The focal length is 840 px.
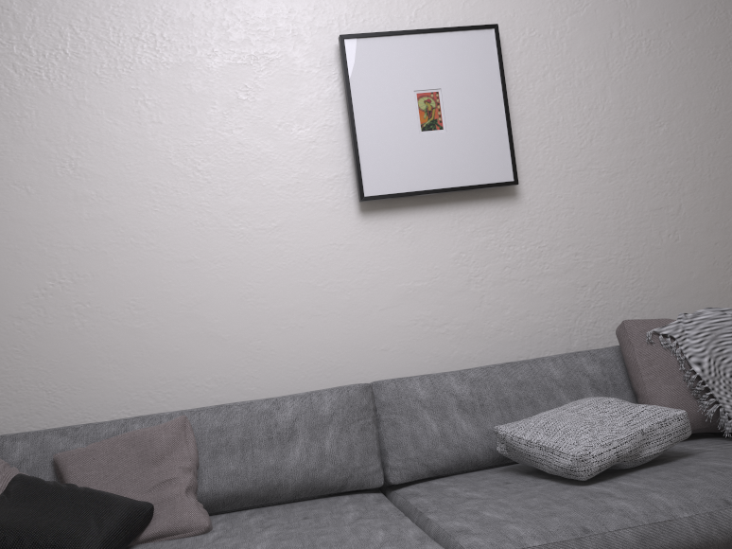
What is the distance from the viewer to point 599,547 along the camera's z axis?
1.81 m

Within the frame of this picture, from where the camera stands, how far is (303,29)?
9.69 ft

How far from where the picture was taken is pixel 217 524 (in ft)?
7.40

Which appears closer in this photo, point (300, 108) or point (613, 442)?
point (613, 442)

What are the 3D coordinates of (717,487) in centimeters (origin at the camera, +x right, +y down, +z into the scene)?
(83, 51, 199)

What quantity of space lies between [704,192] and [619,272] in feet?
1.51

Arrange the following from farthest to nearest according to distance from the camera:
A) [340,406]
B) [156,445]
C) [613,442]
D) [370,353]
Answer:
[370,353]
[340,406]
[156,445]
[613,442]

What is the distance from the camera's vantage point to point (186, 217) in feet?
9.30

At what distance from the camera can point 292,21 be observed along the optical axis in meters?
2.95

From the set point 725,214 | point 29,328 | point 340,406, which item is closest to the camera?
point 340,406

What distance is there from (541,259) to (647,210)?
0.46 m

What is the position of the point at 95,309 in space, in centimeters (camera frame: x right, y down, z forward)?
(-89, 11, 276)

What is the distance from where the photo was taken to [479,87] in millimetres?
2995

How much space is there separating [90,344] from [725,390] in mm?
2014

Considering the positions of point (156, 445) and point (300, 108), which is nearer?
point (156, 445)

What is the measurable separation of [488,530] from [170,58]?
74.0 inches

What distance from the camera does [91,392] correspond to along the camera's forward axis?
2740mm

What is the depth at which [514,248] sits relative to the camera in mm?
3051

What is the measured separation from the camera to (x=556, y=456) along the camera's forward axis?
222 centimetres

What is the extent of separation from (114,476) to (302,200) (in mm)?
1129

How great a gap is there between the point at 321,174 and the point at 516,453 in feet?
3.86

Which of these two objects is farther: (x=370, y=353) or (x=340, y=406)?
(x=370, y=353)

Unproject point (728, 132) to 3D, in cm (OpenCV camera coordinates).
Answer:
(138, -54, 324)
